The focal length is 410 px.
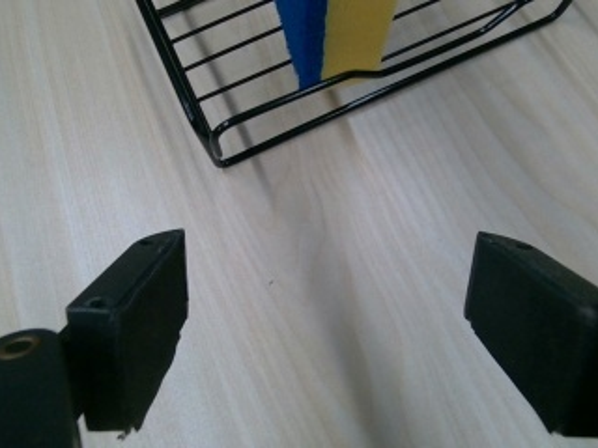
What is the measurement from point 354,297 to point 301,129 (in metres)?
0.088

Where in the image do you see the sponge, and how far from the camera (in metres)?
(337, 36), 0.146 metres

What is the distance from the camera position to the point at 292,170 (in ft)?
0.667

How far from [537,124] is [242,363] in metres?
0.184

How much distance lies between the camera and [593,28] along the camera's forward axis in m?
0.218

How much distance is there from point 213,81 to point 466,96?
0.437 ft

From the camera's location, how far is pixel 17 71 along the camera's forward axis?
9.07 inches

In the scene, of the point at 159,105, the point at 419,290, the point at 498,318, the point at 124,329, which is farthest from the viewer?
the point at 159,105

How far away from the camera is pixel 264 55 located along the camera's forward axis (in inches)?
8.81

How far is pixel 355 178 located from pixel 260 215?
1.98 inches

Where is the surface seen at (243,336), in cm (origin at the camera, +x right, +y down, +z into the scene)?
(-2.5, 5.1, 18.1)

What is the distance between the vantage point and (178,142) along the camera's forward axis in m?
0.211

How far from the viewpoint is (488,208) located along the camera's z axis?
194 millimetres

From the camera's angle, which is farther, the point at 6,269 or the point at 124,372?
the point at 6,269

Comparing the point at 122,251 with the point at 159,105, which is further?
the point at 159,105

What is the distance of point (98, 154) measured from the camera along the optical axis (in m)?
0.212

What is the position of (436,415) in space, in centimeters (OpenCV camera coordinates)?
(5.7, 8.0, 17.0)

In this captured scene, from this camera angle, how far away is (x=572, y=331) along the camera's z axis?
68 mm
